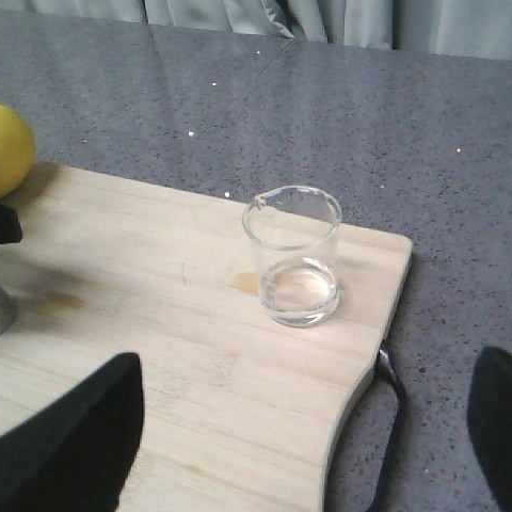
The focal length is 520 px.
Input: Quick one: lateral offset from the jaws to the lemon @ (1, 136)? In centimetres, please. Roughly is fine.
Output: left: 20 centimetres
Input: How much does the wrist need to advance for the fingertips to be even with the lemon @ (1, 136)? In centimetres, please. Roughly is fine.
Output: 25 centimetres
